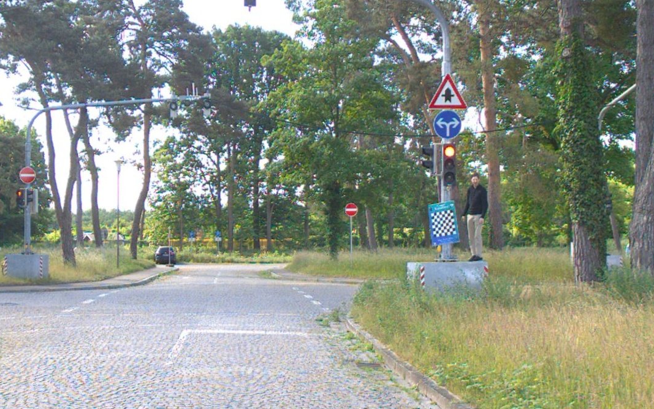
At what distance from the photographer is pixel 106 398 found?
31.3ft

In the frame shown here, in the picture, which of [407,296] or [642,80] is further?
[642,80]

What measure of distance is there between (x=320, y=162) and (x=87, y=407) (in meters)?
42.6

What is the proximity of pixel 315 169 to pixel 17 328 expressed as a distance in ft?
106

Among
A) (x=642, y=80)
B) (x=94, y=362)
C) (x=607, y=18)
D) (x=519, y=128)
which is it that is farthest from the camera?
(x=519, y=128)

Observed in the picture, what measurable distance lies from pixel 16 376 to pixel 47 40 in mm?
35073

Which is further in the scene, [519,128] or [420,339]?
[519,128]

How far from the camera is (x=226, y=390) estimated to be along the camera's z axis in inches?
405

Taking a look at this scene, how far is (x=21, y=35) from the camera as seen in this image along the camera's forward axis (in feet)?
133

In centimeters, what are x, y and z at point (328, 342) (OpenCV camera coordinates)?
(3, 216, 1627)

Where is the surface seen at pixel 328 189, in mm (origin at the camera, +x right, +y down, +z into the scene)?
(71, -752, 52092)

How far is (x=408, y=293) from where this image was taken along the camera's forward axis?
57.6ft

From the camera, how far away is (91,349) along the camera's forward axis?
14580 millimetres

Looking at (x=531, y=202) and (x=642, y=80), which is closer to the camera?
(x=642, y=80)

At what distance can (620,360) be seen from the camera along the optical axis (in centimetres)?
728

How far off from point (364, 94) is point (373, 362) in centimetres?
3885

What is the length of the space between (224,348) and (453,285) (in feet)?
24.5

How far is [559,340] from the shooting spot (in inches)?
385

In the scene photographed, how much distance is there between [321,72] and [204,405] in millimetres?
45384

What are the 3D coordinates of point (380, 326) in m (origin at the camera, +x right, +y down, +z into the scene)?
(0.89, 1.94, 16.53)

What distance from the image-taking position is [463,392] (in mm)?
10413

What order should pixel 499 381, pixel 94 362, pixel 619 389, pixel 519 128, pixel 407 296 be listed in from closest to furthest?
pixel 619 389, pixel 499 381, pixel 94 362, pixel 407 296, pixel 519 128

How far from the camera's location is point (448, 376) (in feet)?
36.3
